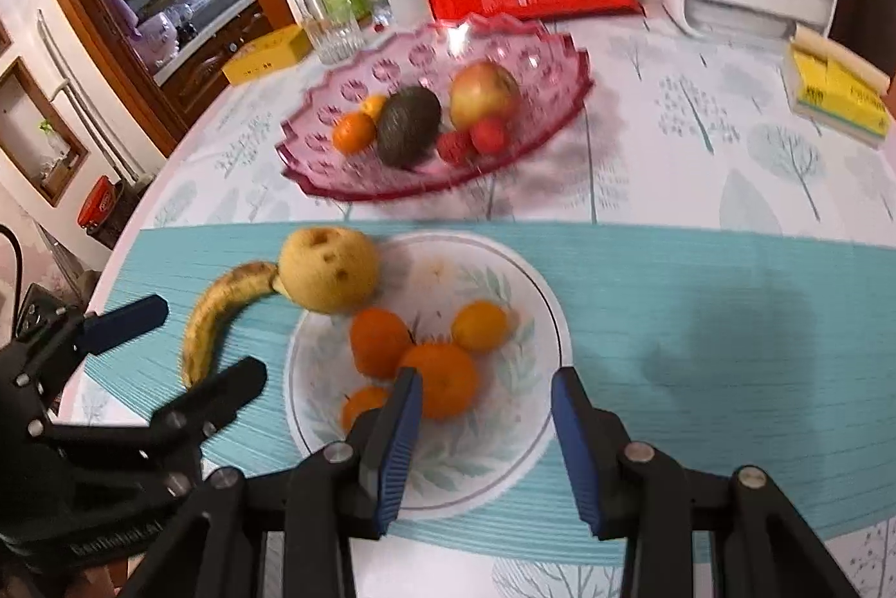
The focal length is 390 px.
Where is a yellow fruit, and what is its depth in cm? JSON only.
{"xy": [479, 329], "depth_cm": 22.3}
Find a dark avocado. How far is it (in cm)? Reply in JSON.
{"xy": [411, 114], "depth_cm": 31.2}
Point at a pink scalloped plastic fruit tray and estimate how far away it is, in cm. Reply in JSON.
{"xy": [550, 71], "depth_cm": 32.1}
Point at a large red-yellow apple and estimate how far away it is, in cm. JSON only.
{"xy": [483, 88], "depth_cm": 29.5}
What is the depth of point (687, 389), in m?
0.210
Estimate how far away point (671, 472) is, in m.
0.068
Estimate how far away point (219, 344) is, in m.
0.283
